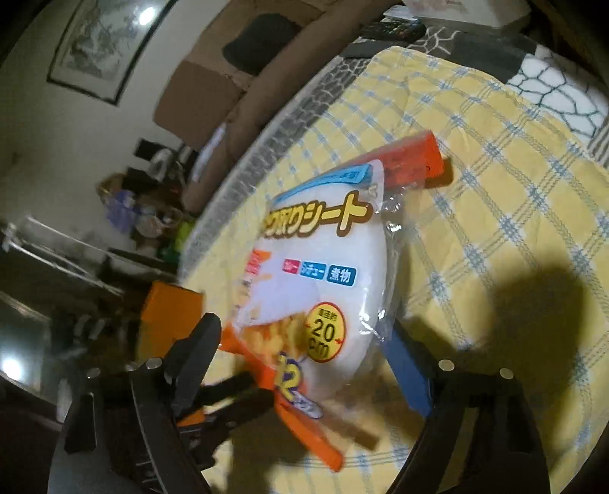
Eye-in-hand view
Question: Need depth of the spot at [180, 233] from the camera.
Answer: 135.9 cm

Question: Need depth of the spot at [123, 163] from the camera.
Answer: 142.2 cm

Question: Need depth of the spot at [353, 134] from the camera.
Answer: 22.9 cm

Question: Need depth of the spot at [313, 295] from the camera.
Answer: 14.5 cm

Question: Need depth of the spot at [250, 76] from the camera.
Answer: 98.3 cm

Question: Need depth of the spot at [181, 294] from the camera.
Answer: 37.9 cm

